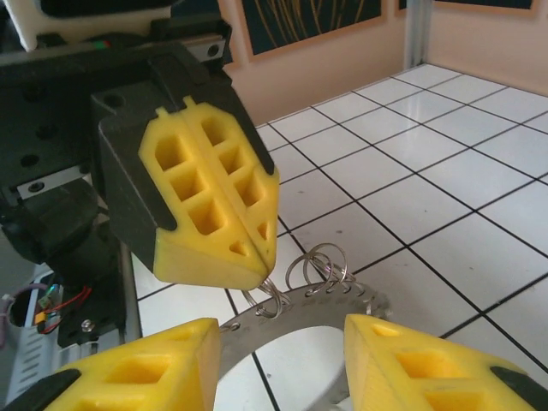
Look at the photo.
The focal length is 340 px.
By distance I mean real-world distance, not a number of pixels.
distance from pixel (x=490, y=242) to pixel (x=110, y=368) is roughly 39.5 cm
Comparing pixel (x=16, y=329) and pixel (x=390, y=65), the smaller distance from the camera belongs to pixel (x=16, y=329).
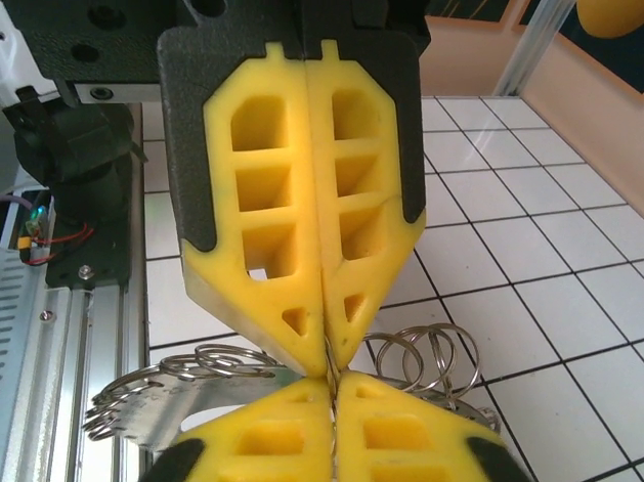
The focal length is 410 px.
distance from pixel (x=145, y=173) to pixel (x=569, y=403) is roughly 52.6 cm
Comparing pixel (x=232, y=43) and pixel (x=13, y=228), the smaller distance from the camera belongs to pixel (x=232, y=43).
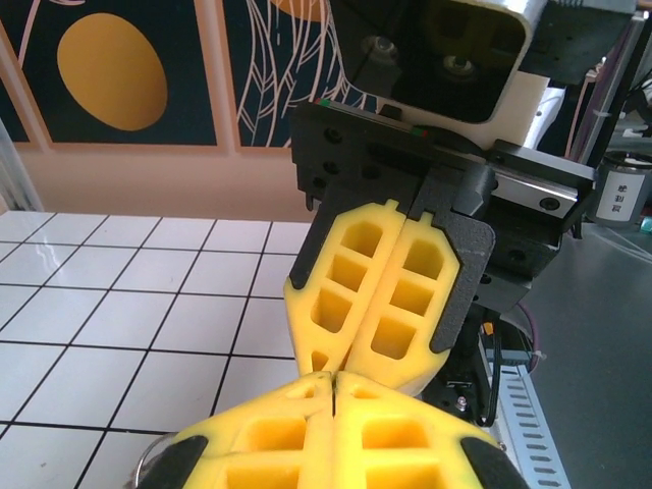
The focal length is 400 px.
distance from pixel (x=90, y=297) to pixel (x=305, y=410) is roughly 57.7 cm
Comparing pixel (x=213, y=49) and pixel (x=465, y=199), the smaller distance from the camera belongs to pixel (x=465, y=199).
